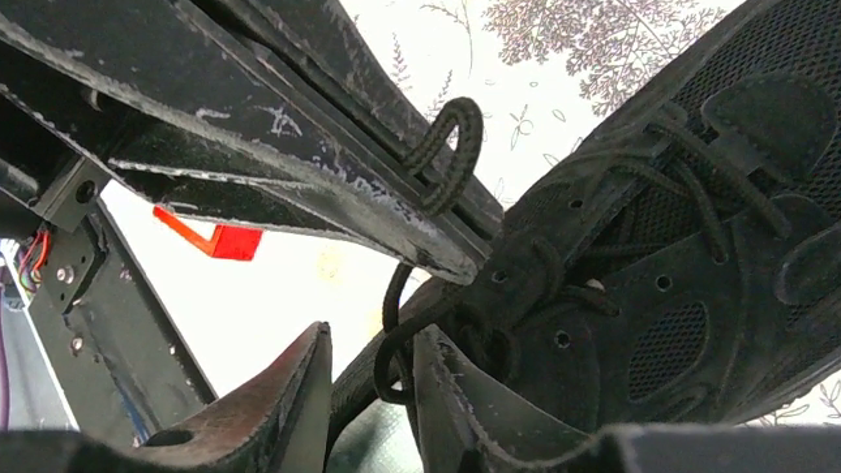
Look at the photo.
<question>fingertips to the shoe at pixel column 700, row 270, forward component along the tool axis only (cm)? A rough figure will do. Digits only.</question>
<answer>1</answer>
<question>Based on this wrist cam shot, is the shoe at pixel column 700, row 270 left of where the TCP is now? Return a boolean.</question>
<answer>false</answer>
